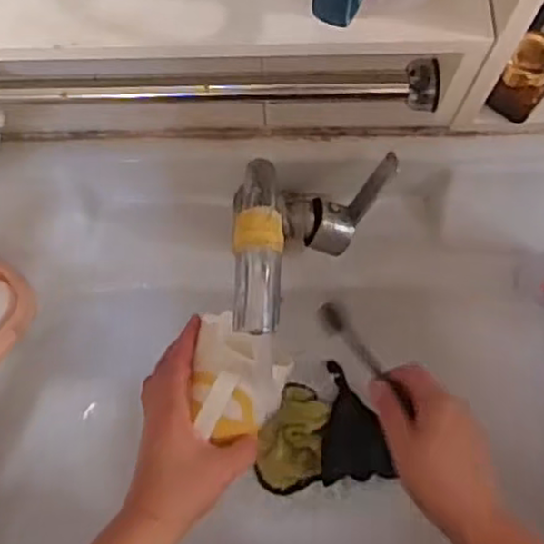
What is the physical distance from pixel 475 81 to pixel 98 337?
47.9 cm

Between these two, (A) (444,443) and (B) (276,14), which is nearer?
(B) (276,14)

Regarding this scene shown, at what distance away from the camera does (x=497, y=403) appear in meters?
0.698

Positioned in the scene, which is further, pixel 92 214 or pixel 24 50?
pixel 92 214

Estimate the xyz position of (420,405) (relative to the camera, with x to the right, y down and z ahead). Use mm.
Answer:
(105, 92, 529)

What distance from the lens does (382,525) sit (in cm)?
75.4

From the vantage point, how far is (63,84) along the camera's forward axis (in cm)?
39.4

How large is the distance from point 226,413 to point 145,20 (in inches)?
12.01

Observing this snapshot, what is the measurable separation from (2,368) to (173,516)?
10.70 inches

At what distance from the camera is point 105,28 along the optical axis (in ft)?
1.079

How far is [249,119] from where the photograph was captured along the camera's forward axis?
0.641 m

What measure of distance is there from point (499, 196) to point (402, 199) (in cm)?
9.1

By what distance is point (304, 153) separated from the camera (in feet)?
2.164

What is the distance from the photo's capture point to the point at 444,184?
668mm

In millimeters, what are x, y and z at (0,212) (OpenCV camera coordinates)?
(-259, -59, 661)

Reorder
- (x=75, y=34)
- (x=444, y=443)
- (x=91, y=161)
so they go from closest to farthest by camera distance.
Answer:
(x=75, y=34) < (x=444, y=443) < (x=91, y=161)

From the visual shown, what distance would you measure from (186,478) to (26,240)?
0.967 ft

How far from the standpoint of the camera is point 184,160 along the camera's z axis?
67.4 centimetres

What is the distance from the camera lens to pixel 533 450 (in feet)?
2.223

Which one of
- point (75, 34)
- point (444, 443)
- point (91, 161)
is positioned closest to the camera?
point (75, 34)

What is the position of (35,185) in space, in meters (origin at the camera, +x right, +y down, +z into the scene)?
(-0.225, -0.084, 0.658)

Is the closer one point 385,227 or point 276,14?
point 276,14

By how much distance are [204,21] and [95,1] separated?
5.6cm
